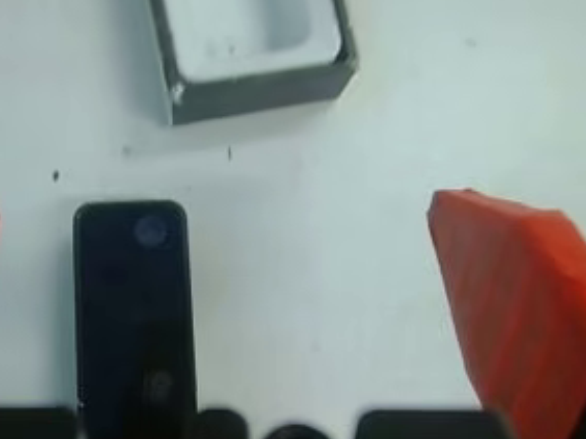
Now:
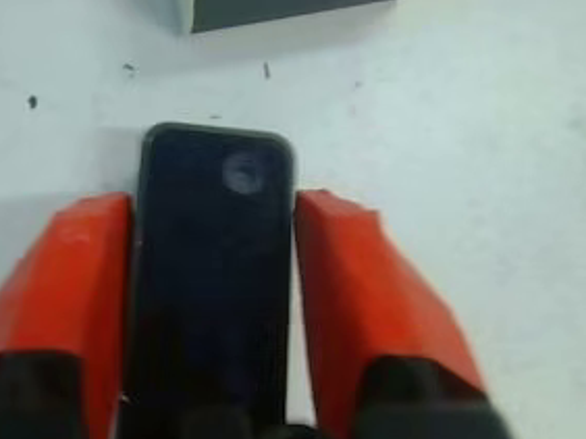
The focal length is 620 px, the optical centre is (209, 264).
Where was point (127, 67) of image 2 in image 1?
[124, 148]
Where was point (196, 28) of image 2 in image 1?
[176, 122]
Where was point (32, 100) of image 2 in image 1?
[55, 173]
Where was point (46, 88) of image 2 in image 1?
[66, 164]
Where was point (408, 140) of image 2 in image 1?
[332, 209]
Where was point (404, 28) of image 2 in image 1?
[335, 123]
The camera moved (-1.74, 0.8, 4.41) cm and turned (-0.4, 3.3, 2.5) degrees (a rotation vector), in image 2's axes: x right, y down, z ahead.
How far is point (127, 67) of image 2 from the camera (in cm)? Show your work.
In image 1: (124, 148)
Lens distortion: small
Without the rotation = (124, 148) rotated by (0.4, -3.3, -2.5) degrees = (82, 147)
Parallax in y = 147 - 67 = 80 px
Pixels from centre = 147 - 264 = -117 px
Depth = (focal length · move down - pixels from centre · move ahead) / parallax = (620 · 0.8 - (-117) · 4.41) / 80 = (496 - (-515.97)) / 80 = 1011.97 / 80 = 12.6 cm
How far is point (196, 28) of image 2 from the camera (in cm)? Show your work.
In image 1: (176, 122)
Lens distortion: small
Without the rotation = (176, 122) rotated by (0.4, -3.3, -2.5) degrees = (134, 119)
Parallax in y = 119 - 28 = 91 px
Pixels from centre = 119 - 264 = -145 px
Depth = (focal length · move down - pixels from centre · move ahead) / parallax = (620 · 0.8 - (-145) · 4.41) / 91 = (496 - (-639.45)) / 91 = 1135.45 / 91 = 12.5 cm
